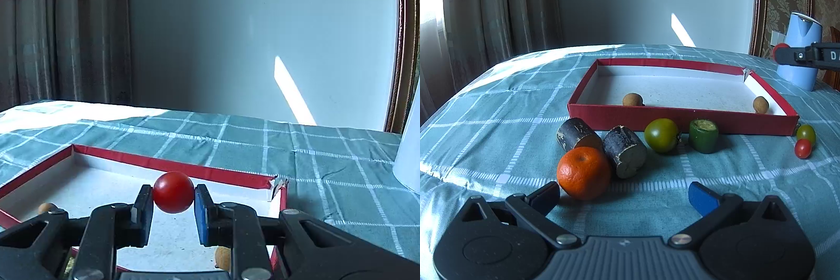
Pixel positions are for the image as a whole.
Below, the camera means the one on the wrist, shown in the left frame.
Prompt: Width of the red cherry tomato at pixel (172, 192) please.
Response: 1.8 cm

